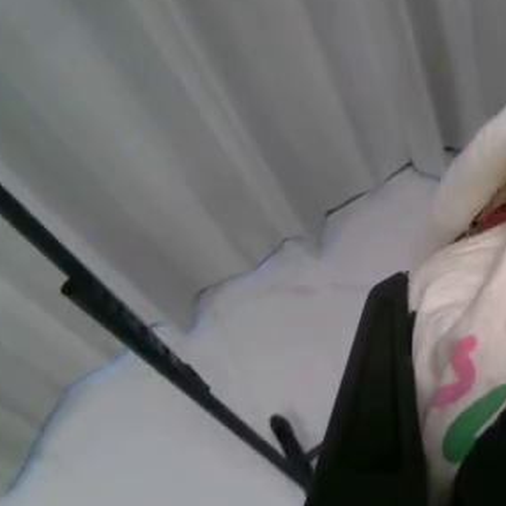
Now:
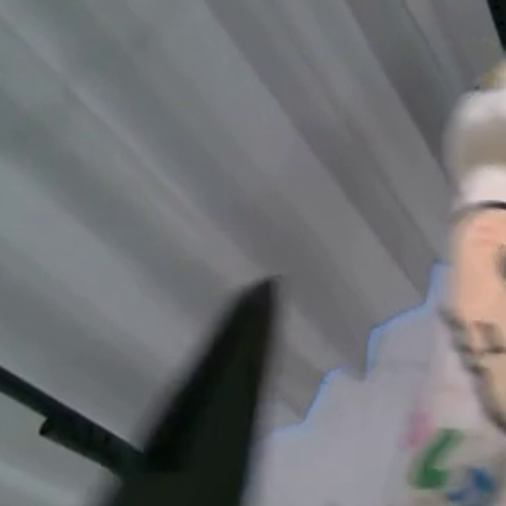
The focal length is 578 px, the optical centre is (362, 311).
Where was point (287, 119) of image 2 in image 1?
[334, 24]
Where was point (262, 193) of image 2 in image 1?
[291, 94]
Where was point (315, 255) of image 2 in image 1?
[326, 168]
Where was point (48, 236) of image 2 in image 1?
[71, 86]
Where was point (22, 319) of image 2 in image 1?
[29, 165]
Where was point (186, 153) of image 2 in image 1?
[227, 34]
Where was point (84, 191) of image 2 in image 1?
[116, 49]
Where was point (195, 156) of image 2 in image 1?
[235, 40]
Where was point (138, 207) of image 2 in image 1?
[167, 79]
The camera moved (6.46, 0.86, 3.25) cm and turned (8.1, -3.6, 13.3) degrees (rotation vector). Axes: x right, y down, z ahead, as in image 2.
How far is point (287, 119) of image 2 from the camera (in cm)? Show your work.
Same point in image 1: (334, 24)
Lens distortion: small
Corrected for the turn = (334, 24) rotated by (-8.1, 3.6, -13.3) degrees = (318, 129)
Parallax in x = 318 − 287 = 31 px
Pixels from centre = 318 − 362 = -44 px
Depth = (focal length × move right − pixels from centre × move ahead) / parallax = (578 × 6.46 − (-44) × 3.25) / 31 = (3733.88 − (-143)) / 31 = 3876.88 / 31 = 125.1 cm
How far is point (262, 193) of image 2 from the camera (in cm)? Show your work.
Same point in image 1: (291, 94)
Lens distortion: small
Corrected for the turn = (291, 94) rotated by (-8.1, 3.6, -13.3) degrees = (293, 200)
Parallax in x = 293 − 262 = 31 px
Pixels from centre = 293 − 362 = -69 px
Depth = (focal length × move right − pixels from centre × move ahead) / parallax = (578 × 6.46 − (-69) × 3.25) / 31 = (3733.88 − (-224.25)) / 31 = 3958.13 / 31 = 127.7 cm
